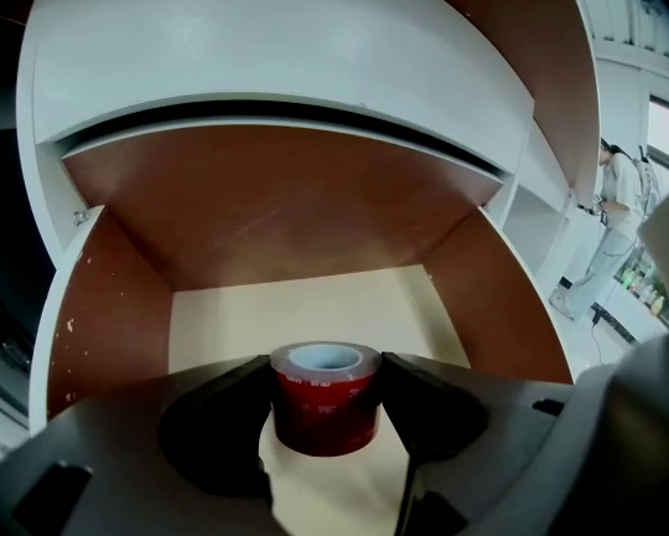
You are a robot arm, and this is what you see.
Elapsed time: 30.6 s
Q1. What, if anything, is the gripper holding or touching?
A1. The gripper is holding a red roll of tape between its two black fingers.

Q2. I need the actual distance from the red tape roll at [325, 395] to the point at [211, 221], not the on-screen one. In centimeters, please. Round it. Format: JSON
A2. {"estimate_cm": 10}

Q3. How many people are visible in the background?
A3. One person is visible in the background.

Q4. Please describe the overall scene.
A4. The view looks into an open drawer with brown inner walls and a pale base, set in a white piece of furniture. A gripper with black fingers is positioned at the drawer with a red roll between them. To the right, a person in light clothing stands in a bright room.

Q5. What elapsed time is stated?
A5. The stated elapsed time is 30.6 s.

